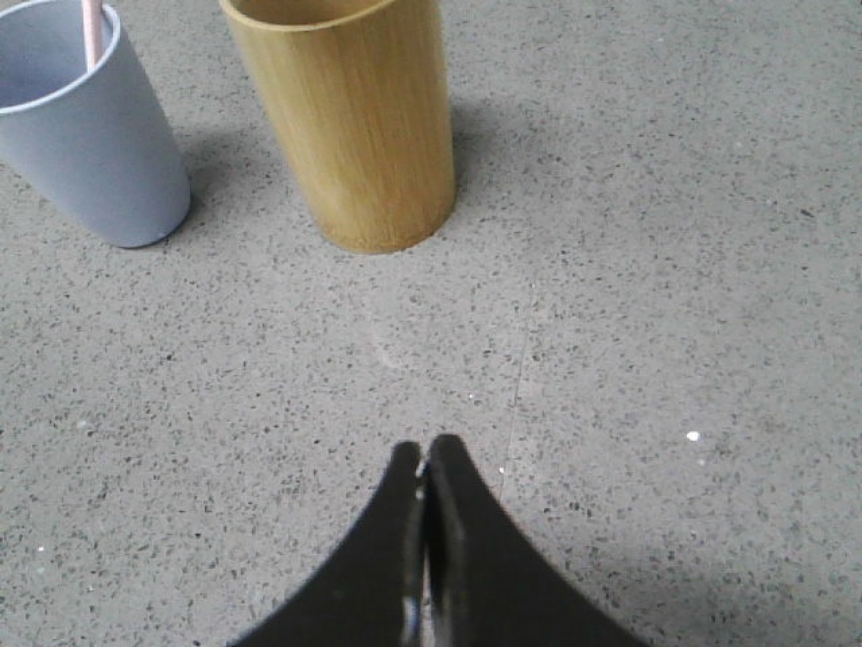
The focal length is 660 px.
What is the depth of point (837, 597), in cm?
23.2
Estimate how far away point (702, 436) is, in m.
0.27
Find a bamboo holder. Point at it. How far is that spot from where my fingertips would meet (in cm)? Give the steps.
Where the fingertips would meet: pixel (443, 489), depth: about 11.7 cm
Bamboo holder: pixel (348, 73), depth: about 24.0 cm
Forward = object depth - fingertip depth = 24.0 - 11.7 = 12.3 cm
Right of the fingertips: about -3.1 cm
Down from the fingertips: about -11.6 cm
Straight-line distance = sqrt(forward^2 + right^2 + down^2) = sqrt(12.3^2 + (-3.1)^2 + (-11.6)^2) = 17.2 cm
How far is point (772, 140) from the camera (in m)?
0.35
